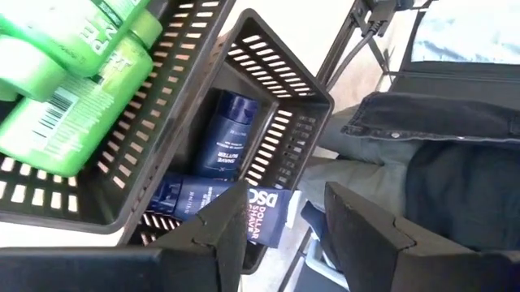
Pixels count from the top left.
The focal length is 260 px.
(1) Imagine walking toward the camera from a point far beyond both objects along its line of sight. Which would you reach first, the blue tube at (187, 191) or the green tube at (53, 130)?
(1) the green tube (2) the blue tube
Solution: 2
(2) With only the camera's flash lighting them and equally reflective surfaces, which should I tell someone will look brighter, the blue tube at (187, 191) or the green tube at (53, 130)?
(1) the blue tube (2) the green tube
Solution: 2
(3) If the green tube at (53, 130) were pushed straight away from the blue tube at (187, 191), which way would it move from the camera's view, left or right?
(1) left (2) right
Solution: 1
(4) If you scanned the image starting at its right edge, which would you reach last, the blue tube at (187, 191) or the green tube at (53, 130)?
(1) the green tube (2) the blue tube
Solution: 1
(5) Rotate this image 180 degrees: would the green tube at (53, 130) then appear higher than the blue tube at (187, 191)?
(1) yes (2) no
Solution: 2
